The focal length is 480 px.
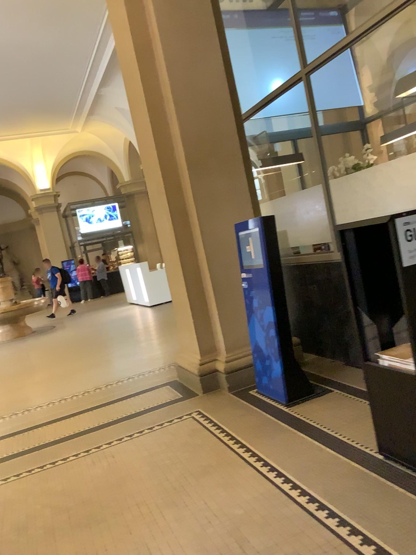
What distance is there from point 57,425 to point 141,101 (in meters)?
2.98

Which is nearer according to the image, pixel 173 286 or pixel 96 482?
pixel 96 482

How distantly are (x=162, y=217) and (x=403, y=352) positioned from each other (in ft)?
8.88

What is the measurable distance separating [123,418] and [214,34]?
340 cm

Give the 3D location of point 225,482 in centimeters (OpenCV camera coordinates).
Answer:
(10, 111, 261)

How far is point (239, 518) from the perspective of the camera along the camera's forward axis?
7.39 ft

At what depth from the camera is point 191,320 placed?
4.42 meters

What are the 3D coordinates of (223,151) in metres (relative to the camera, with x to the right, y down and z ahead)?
(0.14, -1.12, 4.30)

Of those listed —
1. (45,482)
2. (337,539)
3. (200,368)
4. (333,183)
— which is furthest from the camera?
(200,368)

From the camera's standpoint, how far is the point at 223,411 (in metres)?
3.69

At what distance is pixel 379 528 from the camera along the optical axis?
6.52 feet

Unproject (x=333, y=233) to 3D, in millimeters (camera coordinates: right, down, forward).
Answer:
(1055, -370, 4061)

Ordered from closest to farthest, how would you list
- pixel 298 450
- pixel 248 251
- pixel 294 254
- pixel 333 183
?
pixel 298 450
pixel 248 251
pixel 333 183
pixel 294 254

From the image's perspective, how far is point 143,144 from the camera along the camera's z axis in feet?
14.4

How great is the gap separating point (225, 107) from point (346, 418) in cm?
280

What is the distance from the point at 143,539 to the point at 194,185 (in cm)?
281

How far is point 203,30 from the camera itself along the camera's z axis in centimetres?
421

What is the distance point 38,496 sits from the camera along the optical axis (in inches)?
117

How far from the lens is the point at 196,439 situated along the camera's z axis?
328 cm

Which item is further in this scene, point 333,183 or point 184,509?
point 333,183

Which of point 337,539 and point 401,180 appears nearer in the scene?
point 337,539

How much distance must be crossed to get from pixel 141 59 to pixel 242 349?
2705 mm

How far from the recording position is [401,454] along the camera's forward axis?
2.38 metres
